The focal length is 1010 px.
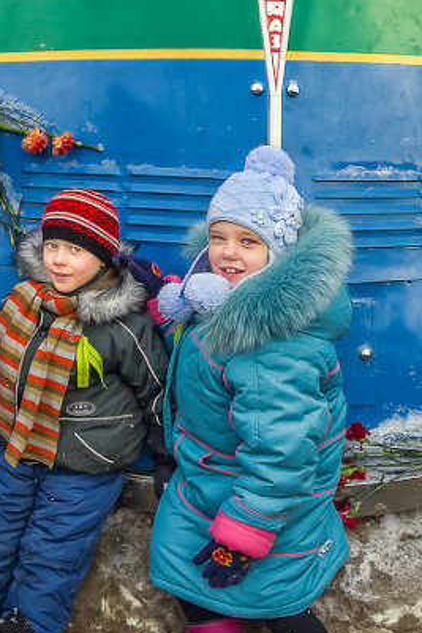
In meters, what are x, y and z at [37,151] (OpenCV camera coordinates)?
(-0.52, -0.50, 3.02)

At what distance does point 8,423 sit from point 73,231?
56 cm

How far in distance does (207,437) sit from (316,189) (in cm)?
83

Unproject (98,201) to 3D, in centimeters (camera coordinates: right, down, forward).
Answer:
(-31, -32, 282)

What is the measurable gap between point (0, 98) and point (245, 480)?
59.1 inches

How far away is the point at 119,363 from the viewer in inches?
110

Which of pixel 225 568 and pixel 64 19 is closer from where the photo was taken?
pixel 225 568

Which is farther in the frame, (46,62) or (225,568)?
(46,62)

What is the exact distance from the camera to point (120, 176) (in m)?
3.01

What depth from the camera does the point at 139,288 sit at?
2.80 meters

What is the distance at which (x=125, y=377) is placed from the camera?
2.82 m

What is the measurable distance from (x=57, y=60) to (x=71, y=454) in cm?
118

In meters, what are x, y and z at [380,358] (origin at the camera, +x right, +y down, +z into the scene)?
(0.51, 0.12, 3.02)

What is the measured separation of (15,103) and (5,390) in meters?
0.90

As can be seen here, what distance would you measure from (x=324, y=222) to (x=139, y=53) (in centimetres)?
85

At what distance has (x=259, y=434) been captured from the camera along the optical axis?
7.54 ft

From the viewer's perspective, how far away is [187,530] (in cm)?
261

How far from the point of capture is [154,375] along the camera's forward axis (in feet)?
9.23

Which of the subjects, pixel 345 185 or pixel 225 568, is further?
pixel 345 185

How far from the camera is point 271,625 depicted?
2.62 meters

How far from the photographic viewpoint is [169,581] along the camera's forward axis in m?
2.63
